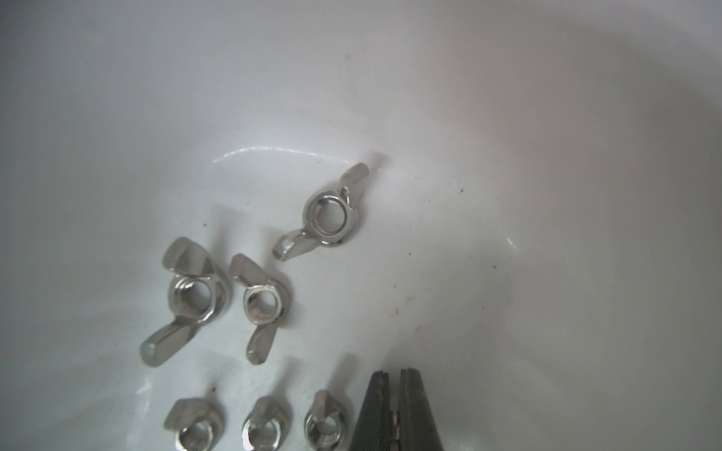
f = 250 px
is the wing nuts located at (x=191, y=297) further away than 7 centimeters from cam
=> yes
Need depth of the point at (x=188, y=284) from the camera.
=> 8.6 centimeters
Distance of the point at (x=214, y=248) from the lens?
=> 9.1 centimeters
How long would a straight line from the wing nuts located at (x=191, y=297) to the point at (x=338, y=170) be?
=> 6.6 centimeters
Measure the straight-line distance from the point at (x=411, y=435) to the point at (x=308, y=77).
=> 10.0 centimeters
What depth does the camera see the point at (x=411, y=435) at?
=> 6.1 centimeters
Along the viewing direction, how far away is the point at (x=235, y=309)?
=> 9.3 centimeters
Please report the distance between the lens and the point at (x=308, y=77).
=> 8.3 centimeters
